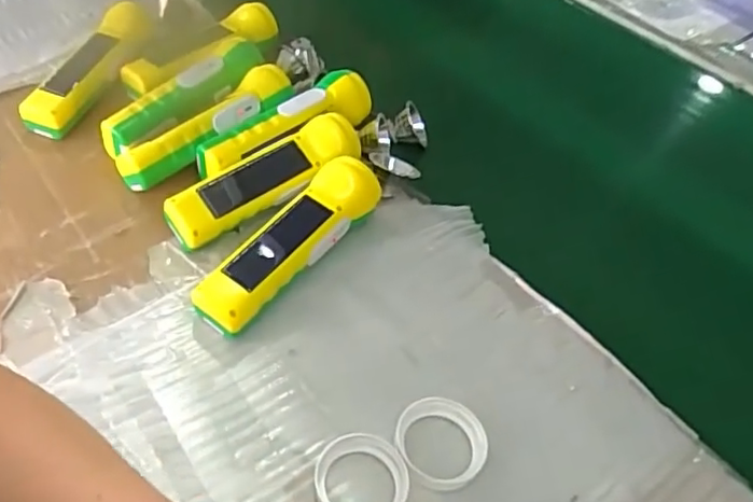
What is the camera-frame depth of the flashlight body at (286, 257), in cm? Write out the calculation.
Opposite edges: (207, 319), (370, 168)
Actual size across the view: about 16.1 cm
Size in pixels = sqrt((370 - 207)^2 + (319 - 168)^2) = 222 px
Focal length: about 660 px
Depth = focal length * actual size / size in pixels = 660 * 16.1 / 222 = 47.9 cm
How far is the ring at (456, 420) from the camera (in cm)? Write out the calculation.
Opposite edges: (439, 397), (439, 491)
Actual size across the view: about 5.7 cm
Size in pixels = 491 - 397 = 94 px
Depth = focal length * actual size / size in pixels = 660 * 5.7 / 94 = 40.0 cm
